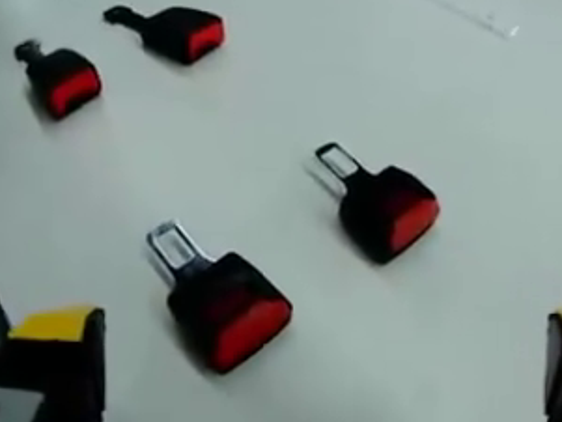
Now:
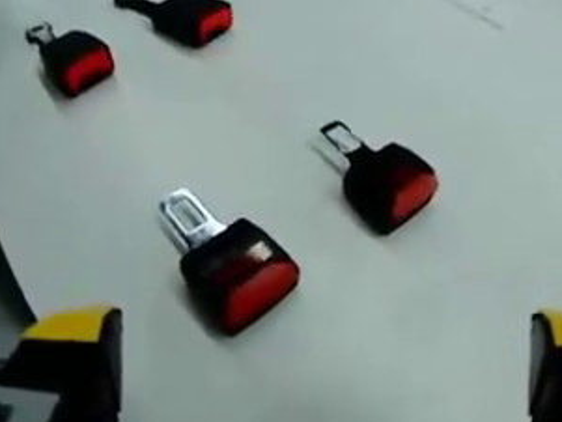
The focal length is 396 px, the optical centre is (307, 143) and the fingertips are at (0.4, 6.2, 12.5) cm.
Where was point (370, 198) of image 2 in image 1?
[368, 226]
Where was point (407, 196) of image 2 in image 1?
[407, 224]
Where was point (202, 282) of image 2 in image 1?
[191, 319]
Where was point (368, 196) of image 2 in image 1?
[366, 224]
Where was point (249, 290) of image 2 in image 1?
[239, 328]
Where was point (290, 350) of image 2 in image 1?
[284, 385]
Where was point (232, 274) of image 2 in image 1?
[221, 311]
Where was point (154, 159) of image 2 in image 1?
[142, 183]
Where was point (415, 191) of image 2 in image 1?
[415, 218]
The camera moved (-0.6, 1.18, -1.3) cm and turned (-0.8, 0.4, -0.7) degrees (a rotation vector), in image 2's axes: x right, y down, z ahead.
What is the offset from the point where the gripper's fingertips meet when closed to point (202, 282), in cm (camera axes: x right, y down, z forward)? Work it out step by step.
Match in image 1: (191, 319)
Lens distortion: too large to triangulate
Estimated depth ≈ 18.0 cm
Right of the camera ≈ -5.1 cm
Down from the camera ≈ 6.8 cm
Offset = (right, down, depth) - fingertips = (-5.1, 6.8, 18.0) - (0.4, 6.2, 12.5) = (-5.5, 0.6, 5.5) cm
Would the fingertips close on that exact spot? no
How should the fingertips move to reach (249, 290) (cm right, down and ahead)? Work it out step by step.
Match in image 1: (239, 328)
Lens distortion: too large to triangulate
Estimated depth ≈ 18.0 cm
Right of the camera ≈ -2.8 cm
Down from the camera ≈ 7.1 cm
Offset = (right, down, depth) - fingertips = (-2.8, 7.1, 18.0) - (0.4, 6.2, 12.5) = (-3.2, 0.9, 5.5) cm
Would the fingertips close on that exact spot? no
